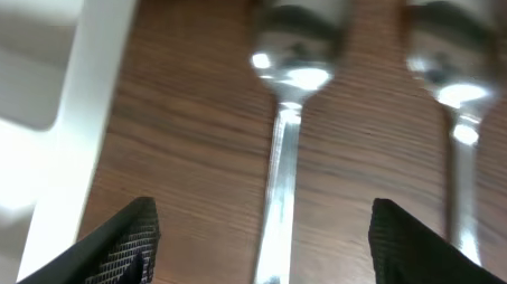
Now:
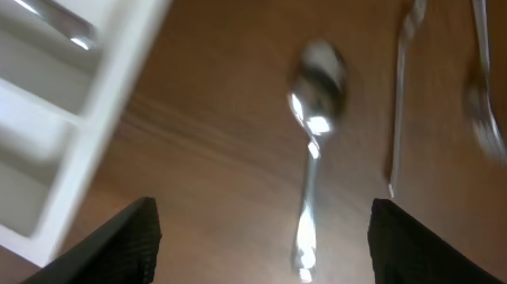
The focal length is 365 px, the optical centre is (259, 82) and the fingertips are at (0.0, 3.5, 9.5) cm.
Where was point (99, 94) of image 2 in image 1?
[75, 79]
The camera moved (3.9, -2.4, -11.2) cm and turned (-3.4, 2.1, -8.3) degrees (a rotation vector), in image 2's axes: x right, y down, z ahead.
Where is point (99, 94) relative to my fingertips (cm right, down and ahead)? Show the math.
Same point in image 1: (75, 79)
Lens distortion: small
With the camera's turn undone = (75, 79) rotated by (3.4, -2.1, 8.3) degrees = (61, 29)
Shift in y = 29 - 94 = -65 px
Pixels from centre = 29 - 82 = -53 px
Depth = (focal length * move down - pixels from centre * move ahead) / shift = (365 * (-2.4) - (-53) * (-11.2)) / (-65) = (-876 - 593.6) / (-65) = -1469.6 / (-65) = 22.6 cm
Right of the camera = (x - centre x) * depth / focal length = (99 - 259) * 22.6 / 365 = -9.9 cm
Down from the camera = (y - centre y) * depth / focal length = (94 - 82) * 22.6 / 365 = 0.7 cm
Offset = (right, down, depth) - fingertips = (-9.9, 0.7, 22.6) - (0.0, 3.5, 9.5) = (-9.9, -2.8, 13.1) cm
Would the fingertips close on that exact spot? no
